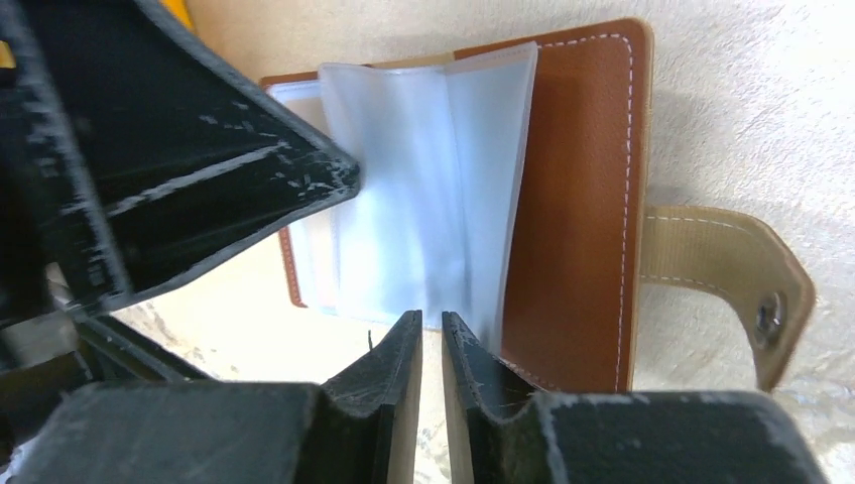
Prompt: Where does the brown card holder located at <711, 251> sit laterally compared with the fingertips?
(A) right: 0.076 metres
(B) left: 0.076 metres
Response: (A) right: 0.076 metres

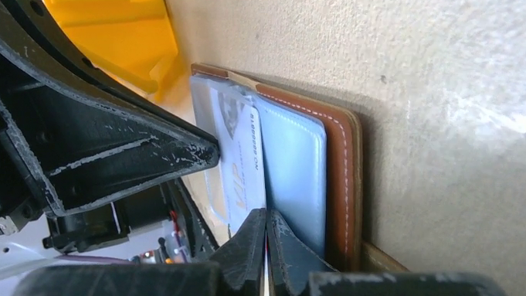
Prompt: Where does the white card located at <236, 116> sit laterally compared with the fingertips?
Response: Left: 0.013 metres.

